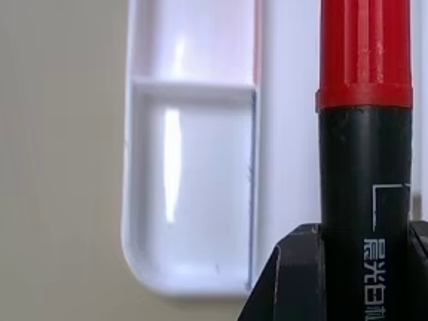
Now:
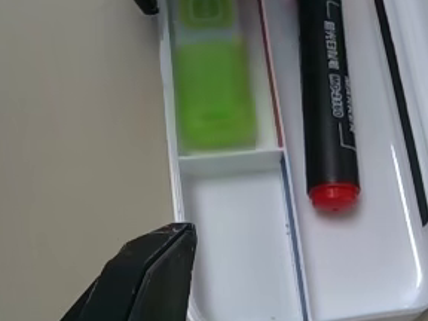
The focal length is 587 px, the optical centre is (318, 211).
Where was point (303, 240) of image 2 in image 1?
[262, 189]
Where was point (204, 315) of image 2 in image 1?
[144, 255]
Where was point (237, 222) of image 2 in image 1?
[194, 158]
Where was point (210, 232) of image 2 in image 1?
[164, 164]
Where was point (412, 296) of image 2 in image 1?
hidden
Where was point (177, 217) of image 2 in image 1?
[128, 143]
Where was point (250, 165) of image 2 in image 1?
[217, 97]
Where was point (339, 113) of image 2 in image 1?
hidden
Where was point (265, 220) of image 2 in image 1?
[226, 161]
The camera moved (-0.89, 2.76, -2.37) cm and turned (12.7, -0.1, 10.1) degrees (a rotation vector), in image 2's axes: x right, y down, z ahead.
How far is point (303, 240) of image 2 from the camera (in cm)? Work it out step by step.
Same point in image 1: (262, 189)
Lens distortion: small
Corrected for the turn = (262, 189) rotated by (-12.7, 0.1, -10.1) degrees = (271, 330)
Parallax in y = 330 − 240 = 90 px
Pixels from centre = 330 − 211 = 119 px
Depth = (focal length × move down − pixels from centre × move ahead) / parallax = (587 × 2.76 − 119 × (-2.37)) / 90 = (1620.12 − (-282.03)) / 90 = 1902.15 / 90 = 21.1 cm
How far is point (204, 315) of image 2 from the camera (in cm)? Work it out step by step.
Same point in image 1: (144, 255)
Lens distortion: small
Corrected for the turn = (144, 255) rotated by (-12.7, 0.1, -10.1) degrees = (159, 422)
Parallax in y = 422 − 315 = 107 px
Pixels from centre = 422 − 211 = 211 px
Depth = (focal length × move down − pixels from centre × move ahead) / parallax = (587 × 2.76 − 211 × (-2.37)) / 107 = (1620.12 − (-500.07)) / 107 = 2120.19 / 107 = 19.8 cm
